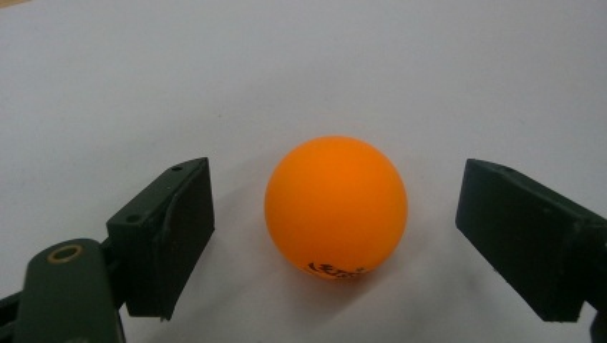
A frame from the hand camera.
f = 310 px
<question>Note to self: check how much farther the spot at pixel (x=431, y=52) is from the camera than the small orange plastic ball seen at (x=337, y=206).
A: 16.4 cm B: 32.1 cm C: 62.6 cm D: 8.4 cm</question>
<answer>D</answer>
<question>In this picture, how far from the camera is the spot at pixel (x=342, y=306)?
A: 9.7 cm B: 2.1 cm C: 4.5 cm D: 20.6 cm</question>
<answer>A</answer>
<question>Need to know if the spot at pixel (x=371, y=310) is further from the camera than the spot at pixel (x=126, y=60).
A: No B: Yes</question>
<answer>A</answer>
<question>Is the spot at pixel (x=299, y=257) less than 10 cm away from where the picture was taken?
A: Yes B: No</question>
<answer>A</answer>
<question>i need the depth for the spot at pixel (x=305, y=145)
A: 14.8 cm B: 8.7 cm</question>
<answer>B</answer>
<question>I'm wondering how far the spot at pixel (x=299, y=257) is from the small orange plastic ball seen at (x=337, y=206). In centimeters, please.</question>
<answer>1.7 cm</answer>
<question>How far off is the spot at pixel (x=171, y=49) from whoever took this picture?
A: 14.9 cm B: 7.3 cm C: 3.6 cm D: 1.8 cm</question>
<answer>A</answer>
